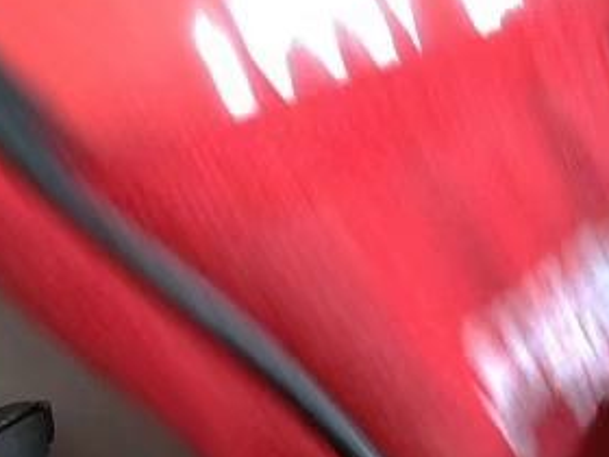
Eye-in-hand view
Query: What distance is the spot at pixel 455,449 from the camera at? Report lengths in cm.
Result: 9.3 cm.
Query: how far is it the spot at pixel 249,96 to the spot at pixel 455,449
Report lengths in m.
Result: 0.045 m.
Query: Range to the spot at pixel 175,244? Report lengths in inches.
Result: 3.3 in.
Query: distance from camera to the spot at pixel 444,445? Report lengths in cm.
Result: 9.3 cm.
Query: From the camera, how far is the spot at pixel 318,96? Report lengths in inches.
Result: 4.0 in.
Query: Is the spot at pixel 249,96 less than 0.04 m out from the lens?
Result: No.
